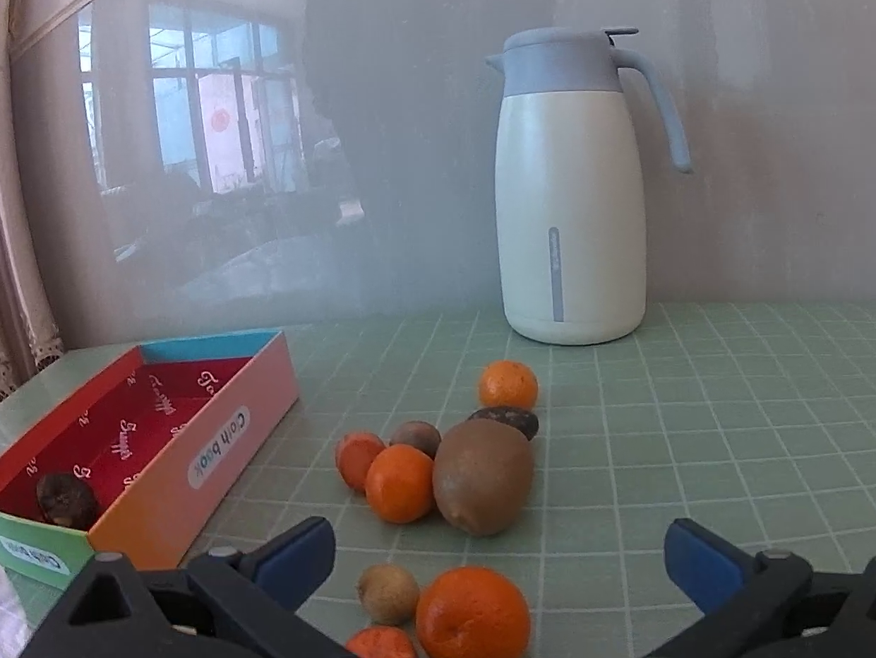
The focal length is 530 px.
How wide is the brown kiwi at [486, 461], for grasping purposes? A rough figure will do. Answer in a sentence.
To grasp the brown kiwi at [486, 461], the gripper must open about 4 cm.
